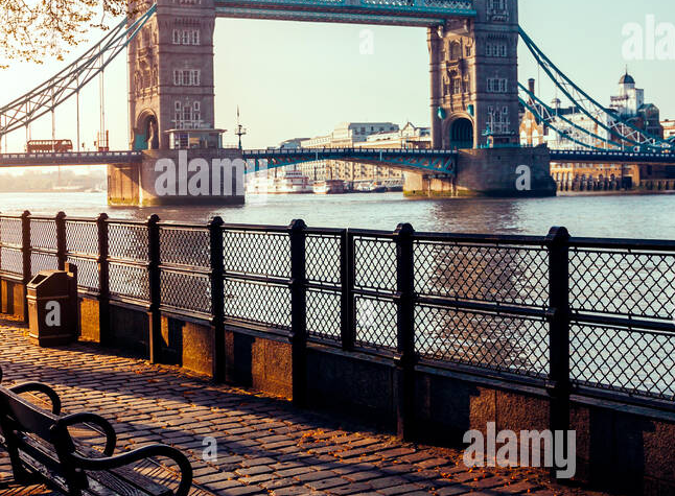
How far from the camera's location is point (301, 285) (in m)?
7.73

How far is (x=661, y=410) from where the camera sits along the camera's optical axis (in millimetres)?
5383

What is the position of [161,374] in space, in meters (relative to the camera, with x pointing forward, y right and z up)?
(9.15, -1.53, -1.10)

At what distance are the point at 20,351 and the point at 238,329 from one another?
3033mm

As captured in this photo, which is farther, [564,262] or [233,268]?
[233,268]

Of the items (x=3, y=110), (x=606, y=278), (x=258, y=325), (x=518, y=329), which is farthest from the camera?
(x=3, y=110)

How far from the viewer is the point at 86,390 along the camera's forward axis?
8.29m

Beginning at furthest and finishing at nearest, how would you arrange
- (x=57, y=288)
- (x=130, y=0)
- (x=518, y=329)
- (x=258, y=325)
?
(x=130, y=0) > (x=57, y=288) > (x=258, y=325) > (x=518, y=329)

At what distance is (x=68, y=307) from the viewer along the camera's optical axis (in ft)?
35.9

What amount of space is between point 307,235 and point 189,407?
1.52 metres

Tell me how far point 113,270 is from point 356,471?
5543mm

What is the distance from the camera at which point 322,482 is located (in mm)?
5696

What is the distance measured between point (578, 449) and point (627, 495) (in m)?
0.34

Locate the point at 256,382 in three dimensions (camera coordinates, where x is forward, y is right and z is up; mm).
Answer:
(8380, -641, -1062)

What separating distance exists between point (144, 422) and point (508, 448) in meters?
2.47

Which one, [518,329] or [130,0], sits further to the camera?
[130,0]

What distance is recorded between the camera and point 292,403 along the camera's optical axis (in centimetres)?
787

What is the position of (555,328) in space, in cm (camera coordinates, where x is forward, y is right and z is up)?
(570, 112, -42)

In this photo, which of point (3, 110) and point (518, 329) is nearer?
point (518, 329)

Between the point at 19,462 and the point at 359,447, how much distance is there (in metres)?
2.56

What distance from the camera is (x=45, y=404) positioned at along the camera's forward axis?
797 centimetres

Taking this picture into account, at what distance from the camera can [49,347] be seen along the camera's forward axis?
1076 centimetres

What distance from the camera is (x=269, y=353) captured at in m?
8.25
